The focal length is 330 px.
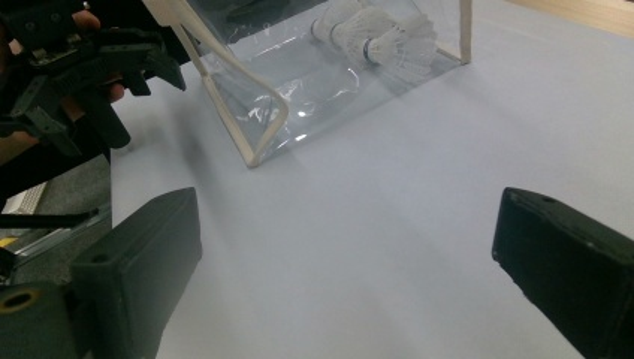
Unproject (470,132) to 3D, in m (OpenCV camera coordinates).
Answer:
(0.129, -0.039, 0.272)

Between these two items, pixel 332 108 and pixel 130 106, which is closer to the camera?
pixel 332 108

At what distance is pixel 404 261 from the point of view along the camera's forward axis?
212 mm

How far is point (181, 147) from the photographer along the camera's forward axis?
1.142 ft

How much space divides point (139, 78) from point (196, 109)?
0.296 ft

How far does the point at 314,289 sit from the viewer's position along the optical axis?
0.702 ft

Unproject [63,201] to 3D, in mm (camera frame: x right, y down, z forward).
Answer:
(-1165, 102, 1484)

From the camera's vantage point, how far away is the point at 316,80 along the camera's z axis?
0.374 m

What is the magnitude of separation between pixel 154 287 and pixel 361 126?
0.859ft

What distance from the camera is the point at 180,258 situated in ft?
0.254

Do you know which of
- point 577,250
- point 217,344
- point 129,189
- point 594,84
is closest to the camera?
point 577,250

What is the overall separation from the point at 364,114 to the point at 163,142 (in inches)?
8.76

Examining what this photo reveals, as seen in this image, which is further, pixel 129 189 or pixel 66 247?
pixel 66 247

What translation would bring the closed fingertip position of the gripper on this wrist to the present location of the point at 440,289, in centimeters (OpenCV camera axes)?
(6.6, 6.0, 8.3)

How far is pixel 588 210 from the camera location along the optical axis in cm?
20.7

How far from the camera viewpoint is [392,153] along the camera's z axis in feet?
0.906

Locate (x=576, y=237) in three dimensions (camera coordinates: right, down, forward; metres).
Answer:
(0.054, 0.012, 0.066)

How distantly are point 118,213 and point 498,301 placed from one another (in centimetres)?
31.8

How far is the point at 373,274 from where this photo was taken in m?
0.211

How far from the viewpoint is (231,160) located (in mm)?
316

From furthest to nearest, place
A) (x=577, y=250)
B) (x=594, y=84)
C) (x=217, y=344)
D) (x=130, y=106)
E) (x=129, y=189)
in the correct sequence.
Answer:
(x=130, y=106), (x=129, y=189), (x=594, y=84), (x=217, y=344), (x=577, y=250)

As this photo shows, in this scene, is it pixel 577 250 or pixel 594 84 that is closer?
pixel 577 250

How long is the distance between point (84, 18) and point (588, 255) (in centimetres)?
37.3

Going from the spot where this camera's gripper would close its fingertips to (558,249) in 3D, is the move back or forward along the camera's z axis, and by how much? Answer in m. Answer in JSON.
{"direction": "back", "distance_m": 0.042}

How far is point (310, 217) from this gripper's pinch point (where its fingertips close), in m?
0.143

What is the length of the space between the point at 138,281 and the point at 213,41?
0.596ft

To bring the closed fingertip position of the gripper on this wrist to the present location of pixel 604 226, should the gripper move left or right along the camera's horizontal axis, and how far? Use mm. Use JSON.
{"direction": "right", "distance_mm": 53}
